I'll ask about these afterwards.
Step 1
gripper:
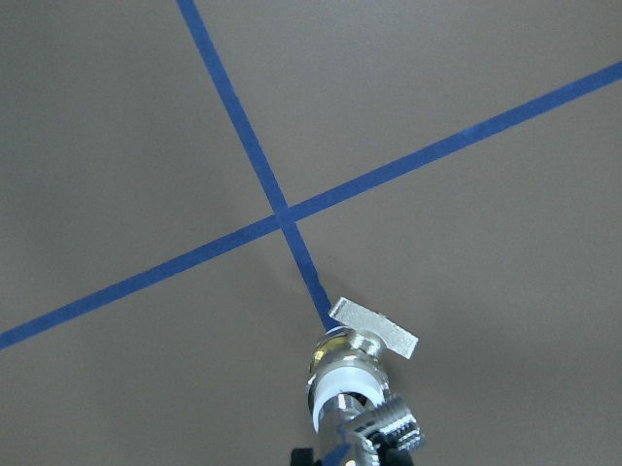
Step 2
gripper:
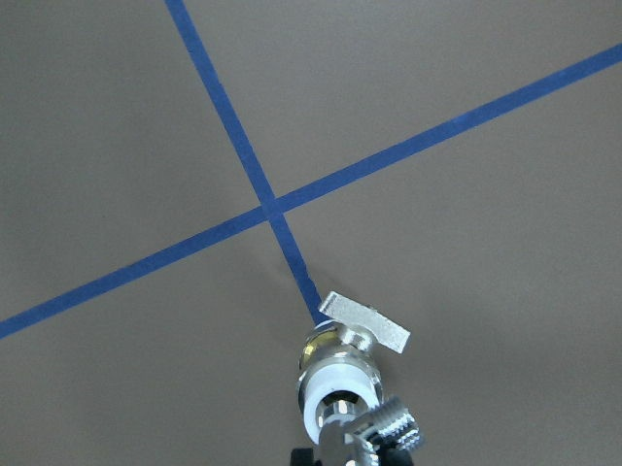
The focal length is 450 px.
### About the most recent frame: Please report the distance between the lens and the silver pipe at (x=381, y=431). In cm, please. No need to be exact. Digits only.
16

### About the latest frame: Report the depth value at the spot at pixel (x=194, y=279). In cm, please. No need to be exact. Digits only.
28

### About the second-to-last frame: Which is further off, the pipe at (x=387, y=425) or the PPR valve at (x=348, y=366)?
PPR valve

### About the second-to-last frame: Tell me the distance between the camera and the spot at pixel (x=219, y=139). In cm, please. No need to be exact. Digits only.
29

